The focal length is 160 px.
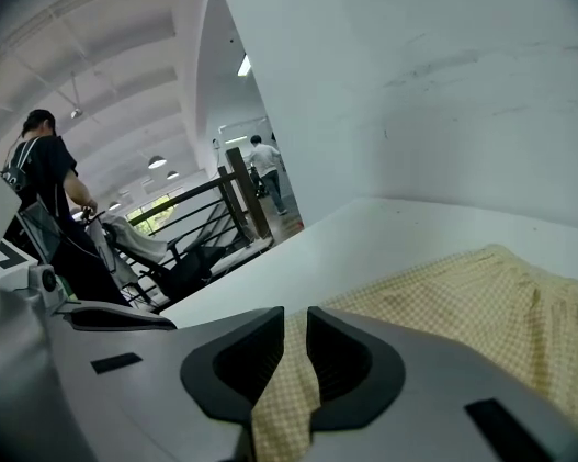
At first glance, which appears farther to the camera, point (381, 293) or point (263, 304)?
point (263, 304)

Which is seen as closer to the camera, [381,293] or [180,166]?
[381,293]

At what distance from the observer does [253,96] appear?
10.378ft

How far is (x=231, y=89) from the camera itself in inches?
100.69

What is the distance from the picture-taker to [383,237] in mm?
273

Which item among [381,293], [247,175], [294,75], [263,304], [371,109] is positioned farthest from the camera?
[247,175]

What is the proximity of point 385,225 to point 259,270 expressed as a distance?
0.267 metres

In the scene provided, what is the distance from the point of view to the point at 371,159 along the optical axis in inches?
15.29

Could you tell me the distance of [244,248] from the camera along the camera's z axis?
2147 millimetres

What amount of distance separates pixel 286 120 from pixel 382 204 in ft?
1.665

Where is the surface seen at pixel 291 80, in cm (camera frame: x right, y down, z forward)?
(0.2, -52.8, 46.0)

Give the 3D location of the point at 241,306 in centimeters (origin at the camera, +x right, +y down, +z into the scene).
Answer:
(-7.4, 11.7, 24.0)

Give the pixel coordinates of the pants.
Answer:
(497, 293)

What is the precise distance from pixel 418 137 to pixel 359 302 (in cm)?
34.8

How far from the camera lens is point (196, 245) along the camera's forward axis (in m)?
1.119

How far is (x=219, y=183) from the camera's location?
1765 millimetres

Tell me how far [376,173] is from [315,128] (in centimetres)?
26.3

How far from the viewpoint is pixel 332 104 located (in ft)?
1.289
